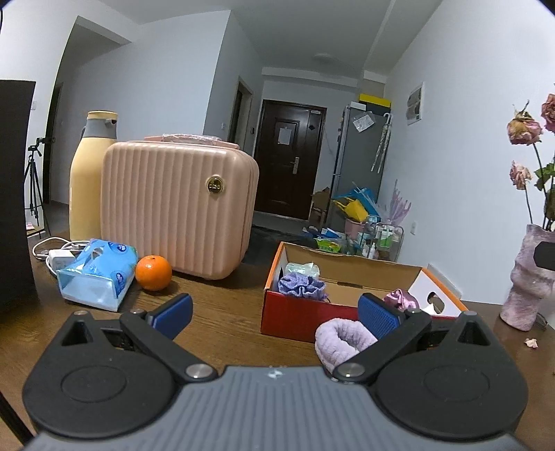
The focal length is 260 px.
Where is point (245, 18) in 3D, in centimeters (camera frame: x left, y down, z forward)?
(36.3, -253.3, 229.7)

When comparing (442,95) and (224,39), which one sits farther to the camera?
(224,39)

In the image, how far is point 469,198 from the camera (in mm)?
1027

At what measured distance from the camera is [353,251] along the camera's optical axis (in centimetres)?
235.7

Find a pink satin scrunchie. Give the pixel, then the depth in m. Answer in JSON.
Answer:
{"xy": [401, 298], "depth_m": 0.387}

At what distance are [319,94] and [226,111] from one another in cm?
211.4

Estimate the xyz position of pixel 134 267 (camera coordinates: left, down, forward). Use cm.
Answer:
(23.4, 5.9, 37.9)

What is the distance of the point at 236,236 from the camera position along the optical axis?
434 mm

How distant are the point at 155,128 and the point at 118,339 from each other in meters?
2.993

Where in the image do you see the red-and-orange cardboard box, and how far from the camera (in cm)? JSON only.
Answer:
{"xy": [295, 317], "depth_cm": 32.4}

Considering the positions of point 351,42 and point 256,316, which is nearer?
point 256,316

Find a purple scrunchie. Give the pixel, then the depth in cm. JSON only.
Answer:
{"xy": [301, 285], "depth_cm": 31.0}

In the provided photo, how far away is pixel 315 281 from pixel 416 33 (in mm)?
2742

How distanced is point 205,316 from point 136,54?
3456 mm

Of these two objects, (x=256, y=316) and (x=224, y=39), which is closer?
(x=256, y=316)

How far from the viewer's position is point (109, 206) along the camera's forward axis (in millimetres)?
431

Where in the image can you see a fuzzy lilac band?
(342, 342)

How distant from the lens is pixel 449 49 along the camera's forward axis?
1.125 metres

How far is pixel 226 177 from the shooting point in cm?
39.6

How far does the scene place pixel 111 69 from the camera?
2.381m

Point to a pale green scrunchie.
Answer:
(301, 268)

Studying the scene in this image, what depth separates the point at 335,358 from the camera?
257 millimetres
